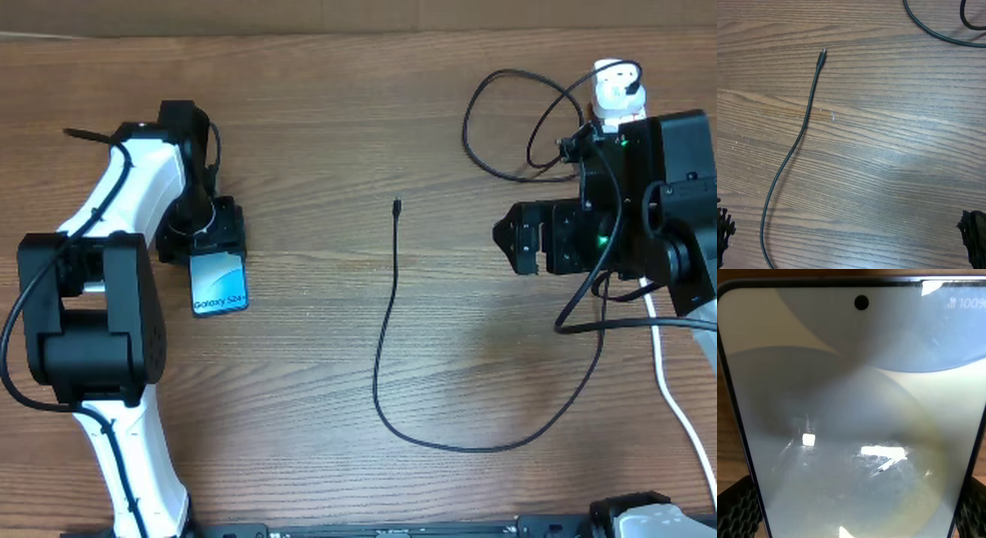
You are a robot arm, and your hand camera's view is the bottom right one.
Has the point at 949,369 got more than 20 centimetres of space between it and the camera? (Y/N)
N
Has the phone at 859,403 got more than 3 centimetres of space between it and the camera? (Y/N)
Y
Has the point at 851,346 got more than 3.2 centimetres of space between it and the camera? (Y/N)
Y
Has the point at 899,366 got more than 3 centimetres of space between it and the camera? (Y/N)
Y
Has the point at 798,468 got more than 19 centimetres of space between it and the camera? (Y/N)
N
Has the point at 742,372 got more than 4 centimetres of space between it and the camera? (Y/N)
Y
